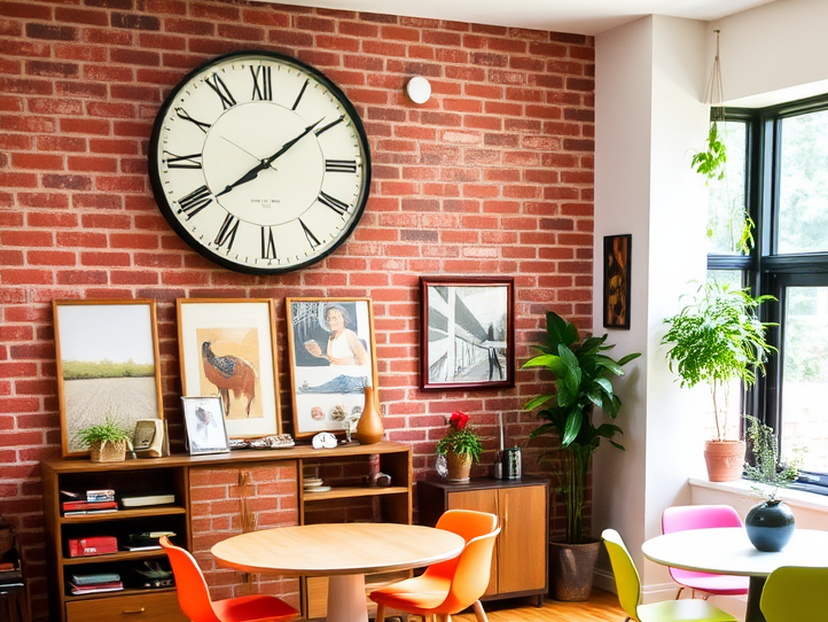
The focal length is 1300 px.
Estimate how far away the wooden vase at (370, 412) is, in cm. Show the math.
Endpoints: (366, 385), (378, 442)
Real size: about 29.0 cm
Size in the image = sqrt((378 - 366)^2 + (442 - 385)^2) = 58 px
Distance from the camera = focal length * real size / size in the image = 1300 * 29.0 / 58 = 650.0 cm
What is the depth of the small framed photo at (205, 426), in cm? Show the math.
Endpoints: (202, 396), (210, 454)
Real size: about 27.7 cm
Size in the image = sqrt((210 - 202)^2 + (454 - 396)^2) = 59 px
Distance from the camera = focal length * real size / size in the image = 1300 * 27.7 / 59 = 610.3 cm
